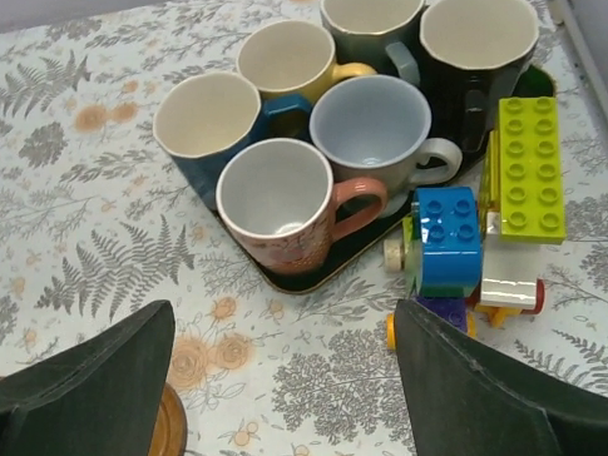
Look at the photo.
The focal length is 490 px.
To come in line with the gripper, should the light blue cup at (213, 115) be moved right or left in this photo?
right

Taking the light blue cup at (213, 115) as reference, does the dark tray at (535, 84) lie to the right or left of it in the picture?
right

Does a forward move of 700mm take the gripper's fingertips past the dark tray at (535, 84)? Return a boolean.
true

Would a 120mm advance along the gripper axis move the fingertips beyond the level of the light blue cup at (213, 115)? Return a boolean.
false

